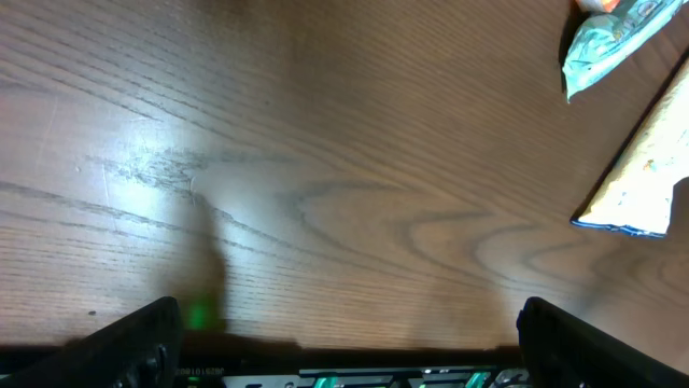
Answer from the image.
How far in front of the tool tip does the green packet seen at (614,32) sit along the gripper's axis, ignoring sideways offset? Give it in cm. Leave out the unit.
22.8
Which way is the green packet seen at (614,32) from the fingertips, left or right, and how far? Give it in cm. Leave out the unit. Use signs: + is right.
+20.9
